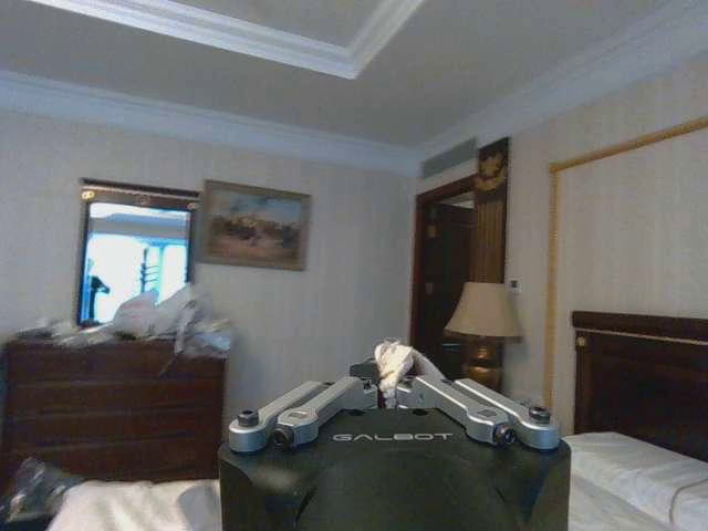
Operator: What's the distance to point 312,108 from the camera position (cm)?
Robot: 309.5 cm, roughly.
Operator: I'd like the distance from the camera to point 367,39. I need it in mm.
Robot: Close to 2345 mm.
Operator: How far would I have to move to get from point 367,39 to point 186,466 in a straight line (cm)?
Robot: They're about 270.2 cm apart.
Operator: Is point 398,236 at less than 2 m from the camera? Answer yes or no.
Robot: No
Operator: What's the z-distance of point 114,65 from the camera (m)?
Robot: Roughly 2.585 m.
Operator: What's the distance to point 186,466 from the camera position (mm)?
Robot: Its depth is about 2651 mm.
